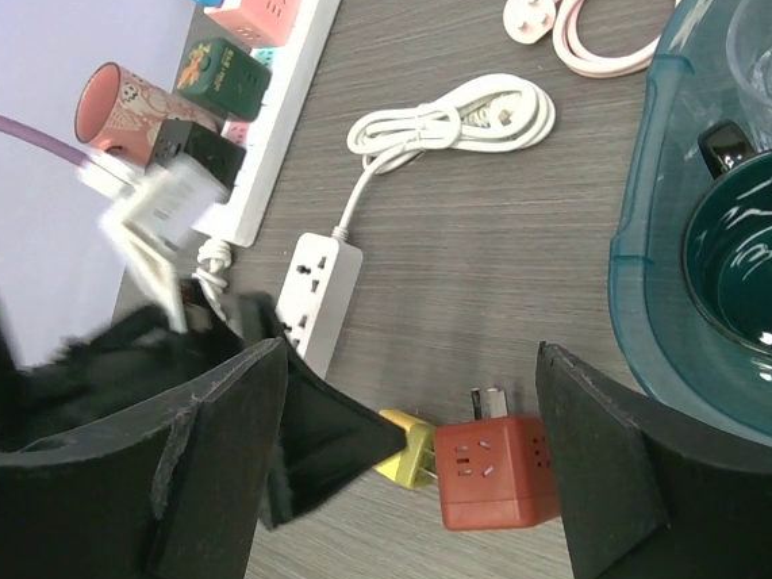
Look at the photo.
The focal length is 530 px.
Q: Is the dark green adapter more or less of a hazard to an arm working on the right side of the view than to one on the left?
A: less
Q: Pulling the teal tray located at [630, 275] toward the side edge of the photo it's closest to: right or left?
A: right
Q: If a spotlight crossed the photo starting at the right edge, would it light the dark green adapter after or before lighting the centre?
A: after
